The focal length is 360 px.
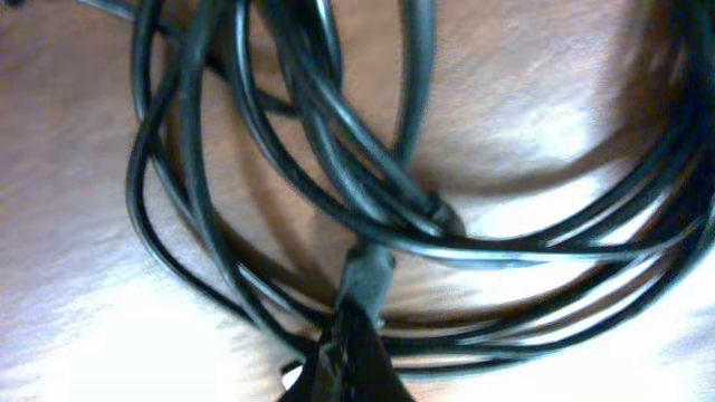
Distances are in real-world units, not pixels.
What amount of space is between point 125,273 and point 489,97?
0.10 metres

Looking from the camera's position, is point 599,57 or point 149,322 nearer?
point 599,57

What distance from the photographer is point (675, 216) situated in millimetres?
94

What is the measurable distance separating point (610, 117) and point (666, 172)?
0.068ft

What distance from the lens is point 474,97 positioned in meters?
0.08

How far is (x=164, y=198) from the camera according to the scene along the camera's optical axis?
0.09 meters

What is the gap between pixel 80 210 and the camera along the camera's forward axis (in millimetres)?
88

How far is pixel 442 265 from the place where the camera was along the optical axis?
0.10m

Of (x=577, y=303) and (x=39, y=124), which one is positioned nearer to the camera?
(x=39, y=124)

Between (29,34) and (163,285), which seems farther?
(163,285)

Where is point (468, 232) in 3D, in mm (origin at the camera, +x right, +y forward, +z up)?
(29, 94, -8)

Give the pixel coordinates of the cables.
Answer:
(336, 168)

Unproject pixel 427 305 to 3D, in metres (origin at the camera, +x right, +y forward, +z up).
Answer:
(0.020, 0.103, -0.029)

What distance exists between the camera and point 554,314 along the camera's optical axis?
0.350 ft

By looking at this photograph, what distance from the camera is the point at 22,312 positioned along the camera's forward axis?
0.10 m

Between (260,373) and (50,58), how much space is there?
9.7 centimetres

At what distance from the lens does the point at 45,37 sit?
7.3 centimetres

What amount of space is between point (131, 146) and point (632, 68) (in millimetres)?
114
